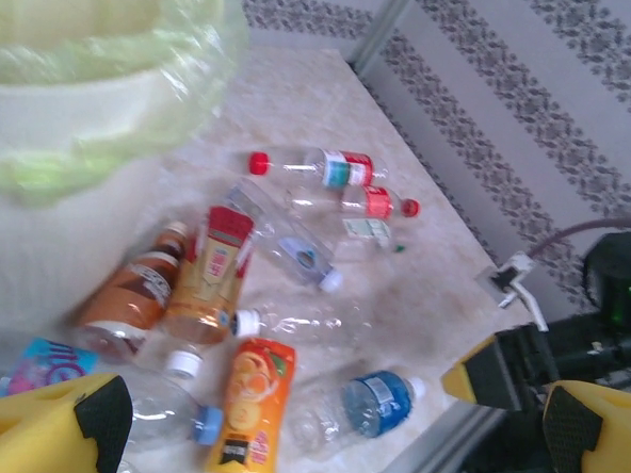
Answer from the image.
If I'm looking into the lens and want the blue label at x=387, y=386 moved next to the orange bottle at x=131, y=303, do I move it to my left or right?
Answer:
right
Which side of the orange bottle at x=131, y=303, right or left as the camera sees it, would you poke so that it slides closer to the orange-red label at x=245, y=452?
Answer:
left
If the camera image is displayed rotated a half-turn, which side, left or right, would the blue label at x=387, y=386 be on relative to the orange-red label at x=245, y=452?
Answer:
left
